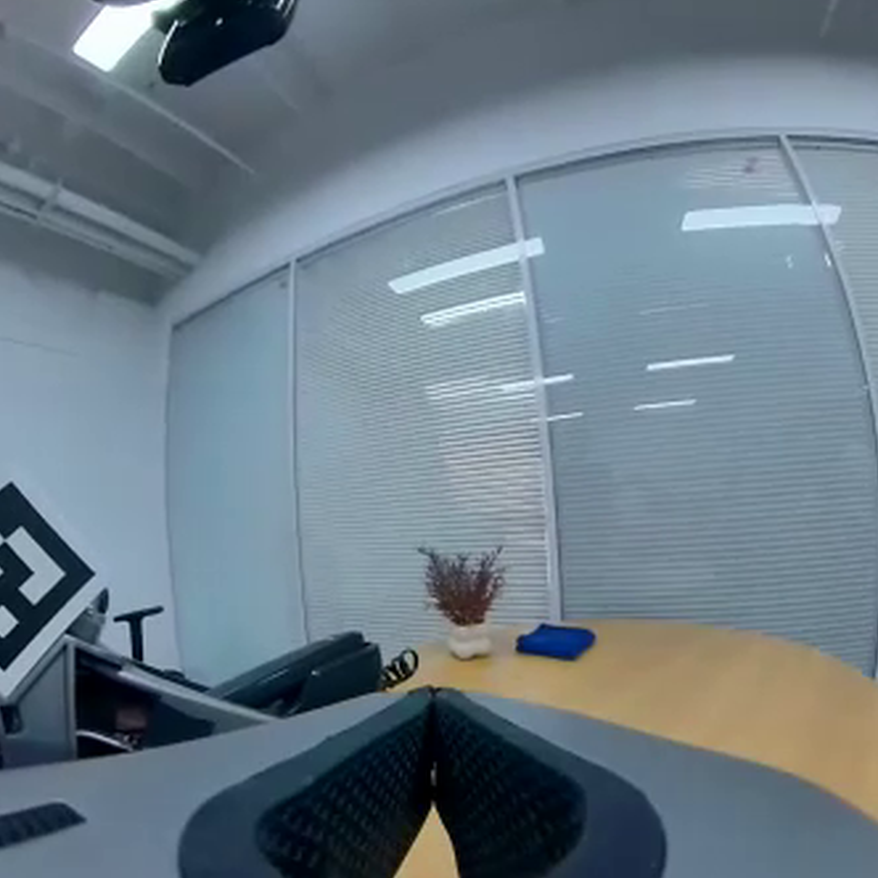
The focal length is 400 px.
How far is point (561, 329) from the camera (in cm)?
122.1
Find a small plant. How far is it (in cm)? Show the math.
Pixel: (466, 585)
Edge pixels: (427, 587), (501, 587)
Size in the image = 501 − 427 = 74 px
True size ≈ 16.7 cm
Depth = focal length × true size / size in the image = 400 × 16.7 / 74 = 90.3 cm
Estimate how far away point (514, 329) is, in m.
1.282
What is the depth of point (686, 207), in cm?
103.4
